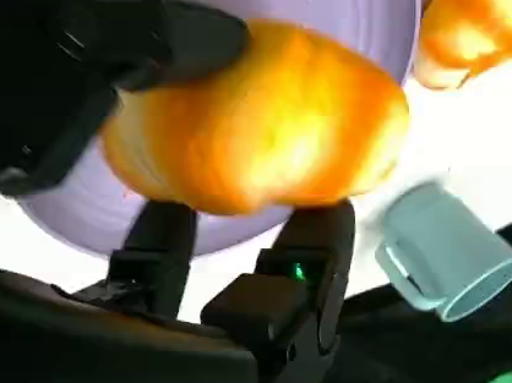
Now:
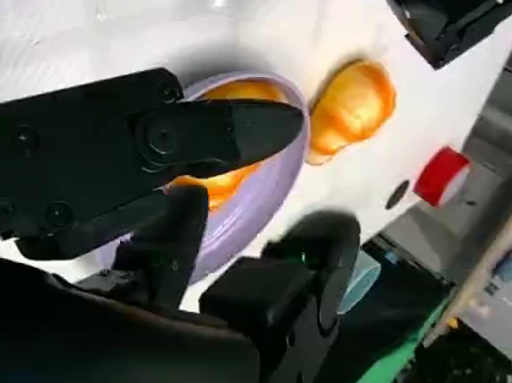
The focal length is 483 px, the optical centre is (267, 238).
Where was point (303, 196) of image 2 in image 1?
[415, 147]
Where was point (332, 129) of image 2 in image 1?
[469, 19]
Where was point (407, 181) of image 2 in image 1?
out of view
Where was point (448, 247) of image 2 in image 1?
out of view
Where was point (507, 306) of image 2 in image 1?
out of view
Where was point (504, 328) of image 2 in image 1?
out of view
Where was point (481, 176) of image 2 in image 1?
out of view
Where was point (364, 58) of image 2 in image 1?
out of view
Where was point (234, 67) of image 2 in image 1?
out of view
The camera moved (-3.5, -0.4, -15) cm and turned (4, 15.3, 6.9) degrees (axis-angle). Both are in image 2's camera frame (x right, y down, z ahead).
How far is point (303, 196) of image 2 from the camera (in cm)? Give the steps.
In image 1: (415, 147)
Lens distortion: small
Without the rotation = (415, 147) rotated by (-4, -15.3, -6.9) degrees = (272, 176)
Disparity in x = 272 - 303 = -31 px
Pixels from centre = 272 - 267 = 5 px
Depth = (focal length × move right - pixels from centre × move ahead) / disparity = (483 × (-3.5) - 5 × (-15)) / (-31) = (-1690.5 - (-75)) / (-31) = -1615.5 / (-31) = 52.1 cm
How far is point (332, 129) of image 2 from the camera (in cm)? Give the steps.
In image 1: (469, 19)
Lens distortion: small
Without the rotation = (469, 19) rotated by (-4, -15.3, -6.9) degrees = (304, 58)
Disparity in y = 58 - 129 = -71 px
Pixels from centre = 58 - 238 = -180 px
Depth = (focal length × move down - pixels from centre × move ahead) / disparity = (483 × (-0.4) - (-180) × (-15)) / (-71) = (-193.2 - 2700) / (-71) = -2893.2 / (-71) = 40.7 cm
